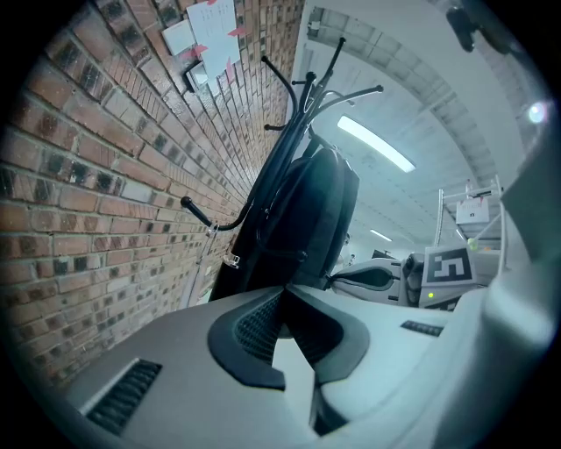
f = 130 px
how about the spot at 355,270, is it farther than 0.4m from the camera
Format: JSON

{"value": false}

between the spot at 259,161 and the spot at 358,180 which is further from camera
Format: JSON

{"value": "spot at 259,161"}

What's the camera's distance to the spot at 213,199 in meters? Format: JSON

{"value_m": 0.822}

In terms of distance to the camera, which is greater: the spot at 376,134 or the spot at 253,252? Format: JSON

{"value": "spot at 376,134"}

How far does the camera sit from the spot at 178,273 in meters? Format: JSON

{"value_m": 0.708}

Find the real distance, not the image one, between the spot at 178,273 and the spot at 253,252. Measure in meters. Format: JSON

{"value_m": 0.812}

